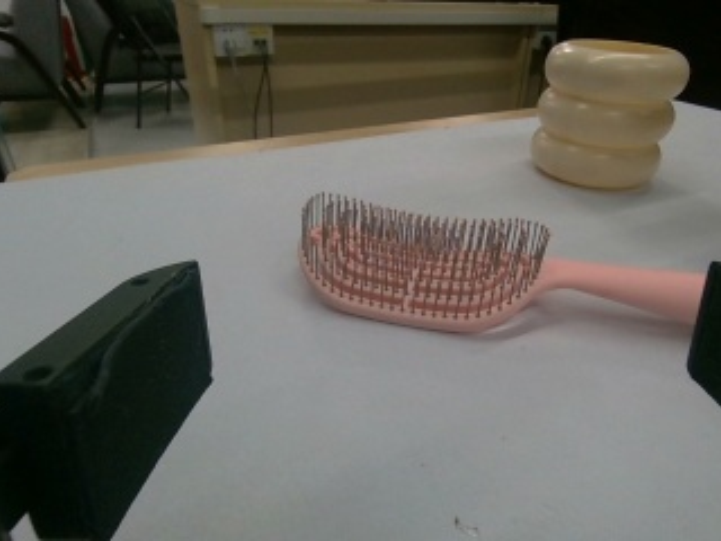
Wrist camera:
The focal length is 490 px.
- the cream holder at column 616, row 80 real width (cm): 10
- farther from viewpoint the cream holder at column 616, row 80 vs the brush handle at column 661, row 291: cream holder
